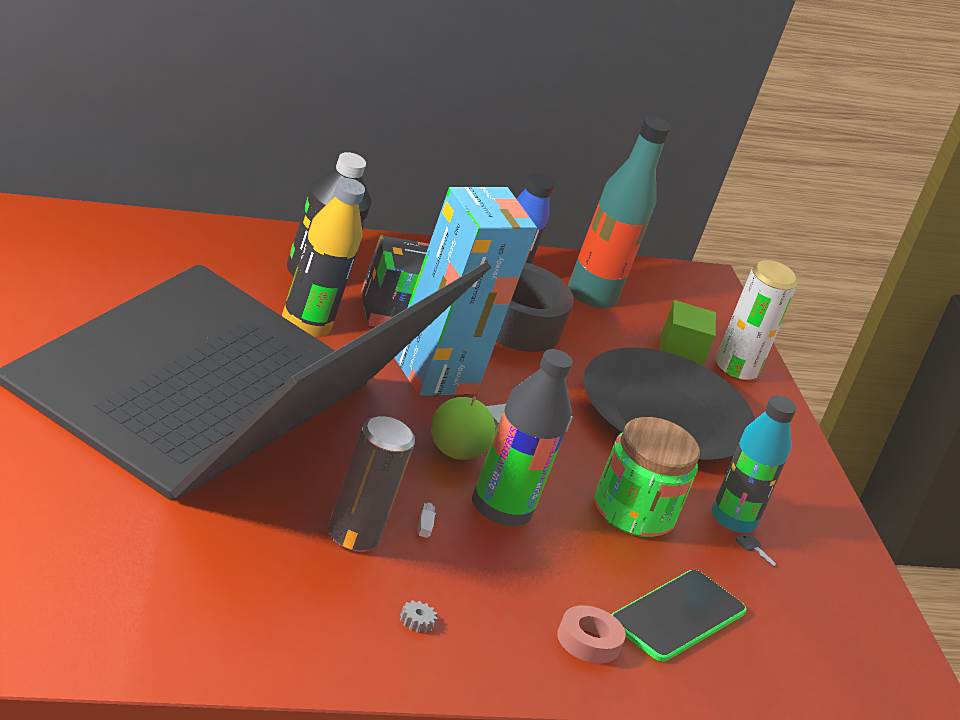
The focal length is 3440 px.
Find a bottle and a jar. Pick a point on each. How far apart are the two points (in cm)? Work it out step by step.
Bottle: at (326, 261), depth ≈ 361.0 cm
Jar: at (647, 477), depth ≈ 349.7 cm
Offset across the image ≈ 39.9 cm
Depth offset = 361.0 − 349.7 = 11.3 cm
Distance = √(offset across the image² + depth offset²) = √(39.9² + 11.3²) = 41.5 cm
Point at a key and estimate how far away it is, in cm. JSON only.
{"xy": [753, 546], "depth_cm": 358.4}
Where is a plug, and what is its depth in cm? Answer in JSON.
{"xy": [426, 520], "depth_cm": 343.2}
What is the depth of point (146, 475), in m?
3.36
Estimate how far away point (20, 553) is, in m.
3.22
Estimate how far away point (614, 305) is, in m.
3.90
